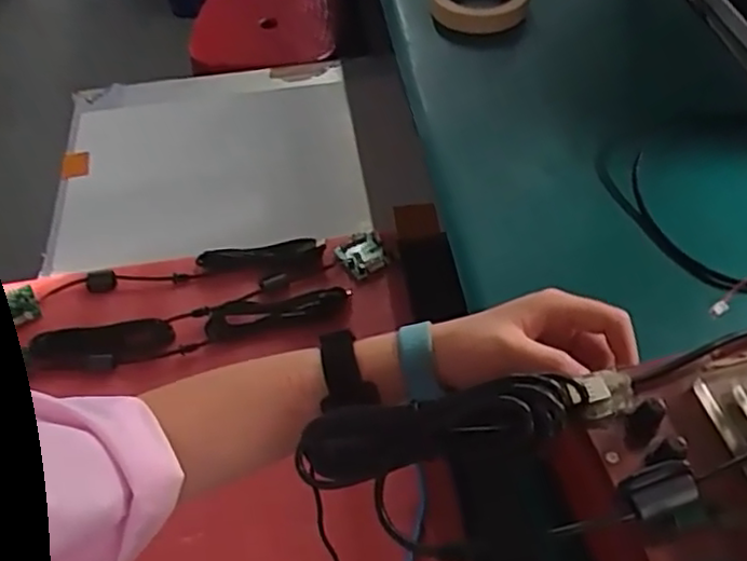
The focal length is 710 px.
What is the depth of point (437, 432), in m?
0.35
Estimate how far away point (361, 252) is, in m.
0.84
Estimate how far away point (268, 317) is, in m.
0.78
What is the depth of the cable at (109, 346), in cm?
76.5
